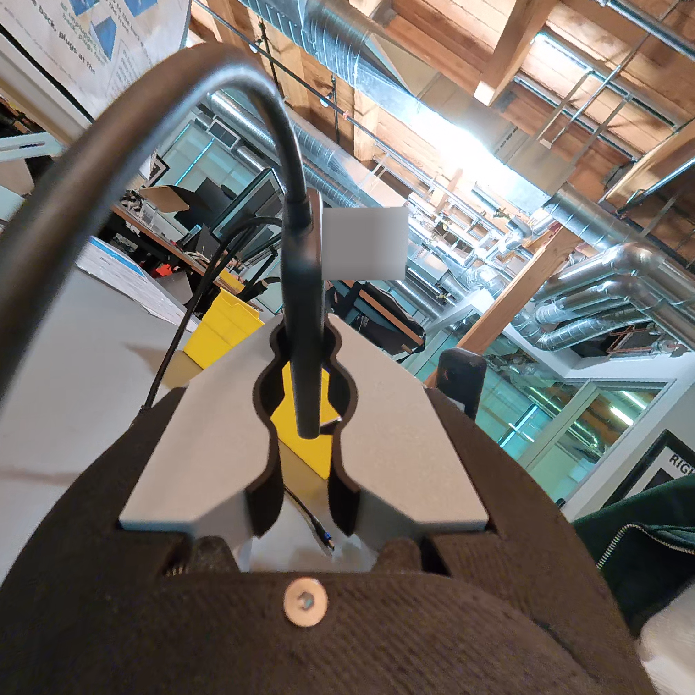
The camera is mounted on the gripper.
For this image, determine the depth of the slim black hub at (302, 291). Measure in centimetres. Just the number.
10.1

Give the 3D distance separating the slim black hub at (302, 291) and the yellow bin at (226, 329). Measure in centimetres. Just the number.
41.1

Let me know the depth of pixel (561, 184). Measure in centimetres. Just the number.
262.5

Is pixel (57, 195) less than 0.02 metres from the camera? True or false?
false

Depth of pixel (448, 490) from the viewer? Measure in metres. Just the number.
0.072

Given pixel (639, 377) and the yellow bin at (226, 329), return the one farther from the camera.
pixel (639, 377)

